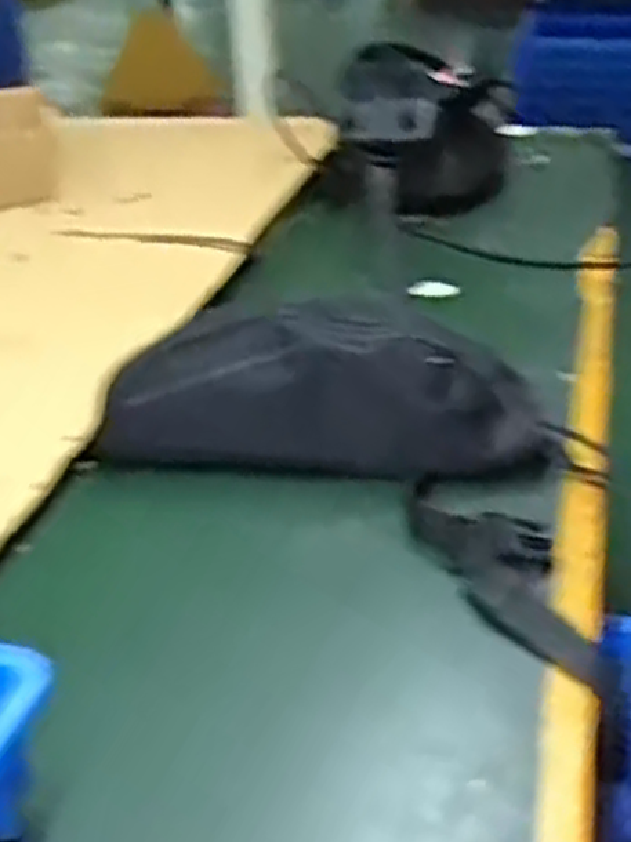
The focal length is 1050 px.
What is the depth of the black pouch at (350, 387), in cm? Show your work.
Endpoints: (109, 390), (543, 414)
Actual size ≈ 27.0 cm
Size in pixels = √((543 − 109)² + (414 − 390)²) = 435 px
Depth = focal length × actual size / size in pixels = 1050 × 27.0 / 435 = 65.2 cm
